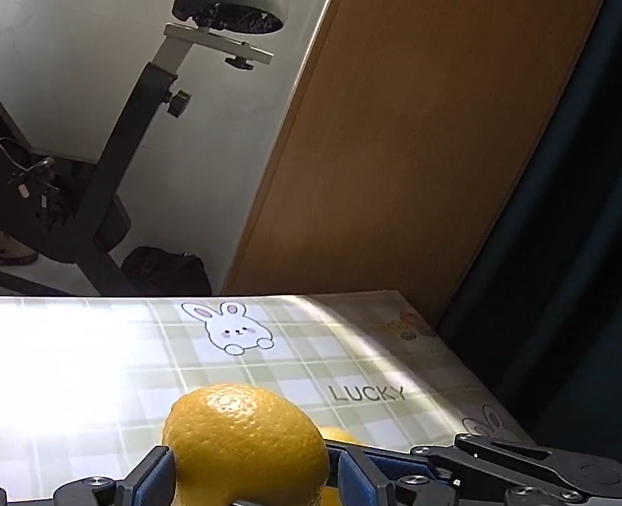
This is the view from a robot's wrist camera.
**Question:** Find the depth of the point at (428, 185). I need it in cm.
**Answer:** 63.9 cm

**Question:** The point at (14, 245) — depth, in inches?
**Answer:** 44.1 in

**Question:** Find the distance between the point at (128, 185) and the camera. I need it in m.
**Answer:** 1.246 m

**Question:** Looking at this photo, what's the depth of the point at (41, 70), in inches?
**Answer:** 43.1 in

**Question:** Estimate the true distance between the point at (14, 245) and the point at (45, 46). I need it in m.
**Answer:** 0.516 m

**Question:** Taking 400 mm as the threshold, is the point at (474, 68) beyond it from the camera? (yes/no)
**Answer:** yes

